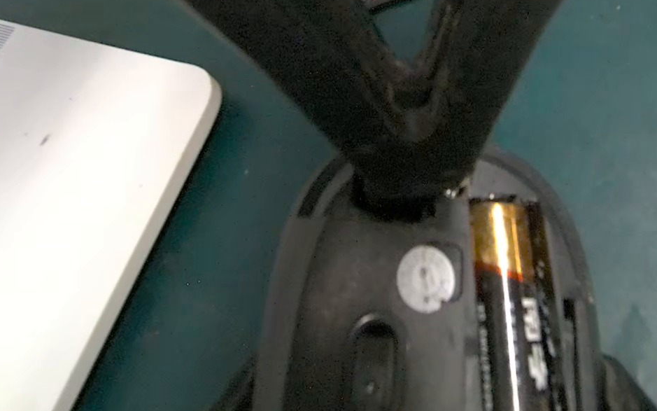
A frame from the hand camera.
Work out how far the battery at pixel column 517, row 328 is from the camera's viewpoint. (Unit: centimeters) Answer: 7.2 cm.
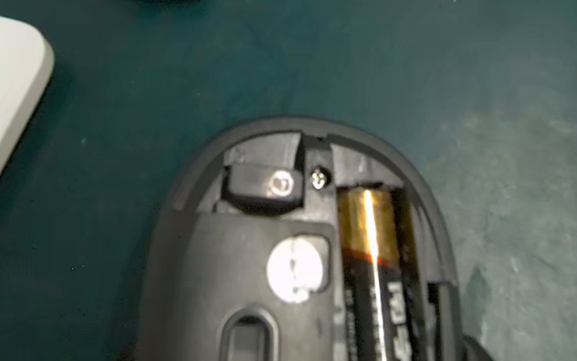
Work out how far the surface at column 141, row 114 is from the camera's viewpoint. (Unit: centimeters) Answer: 12.0 cm.
